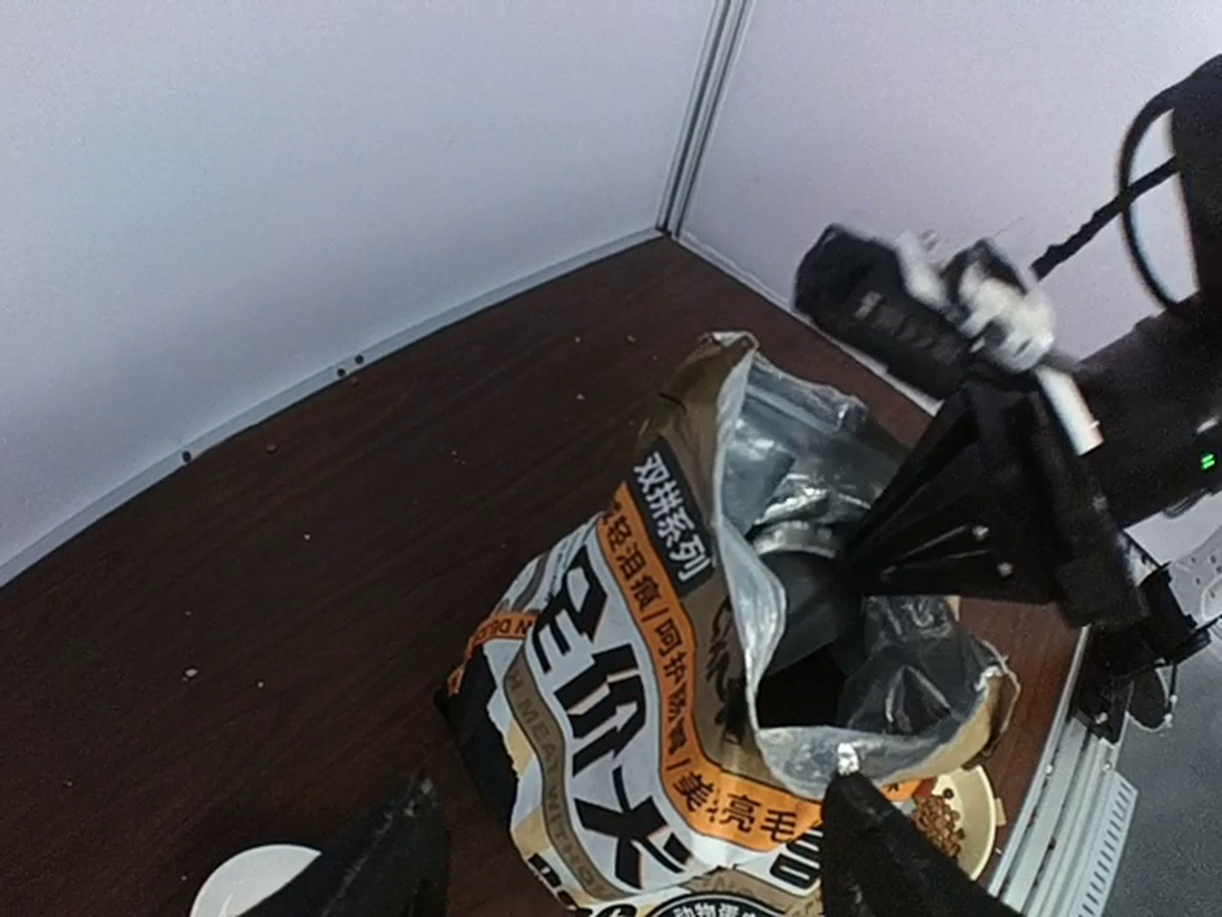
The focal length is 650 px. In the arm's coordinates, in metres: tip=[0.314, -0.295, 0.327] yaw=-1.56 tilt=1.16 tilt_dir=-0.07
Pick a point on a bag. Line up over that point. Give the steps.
Bag: pixel (634, 830)
Going straight down, the gripper lands at: (535, 913)
Offset right in the picture ≈ 0.020 m
Offset up in the picture ≈ 0.018 m
Picture right, in the arm's axes = (cos(yaw), sin(yaw)) = (cos(-1.56), sin(-1.56)) = (0.011, -1.000)
Picture up, in the arm's axes = (-sin(yaw), cos(yaw)) = (1.000, 0.011)
Move = offset right × picture right + offset up × picture up = 0.020 × (0.011, -1.000) + 0.018 × (1.000, 0.011) = (0.018, -0.020) m
New position = tip + move = (0.314, -0.295) + (0.018, -0.020) = (0.332, -0.315) m
Distance to move = √(0.018² + (-0.020)²) = 0.027 m
Lined up already (within 0.02 m)? 0.027 ≥ 0.02, so no
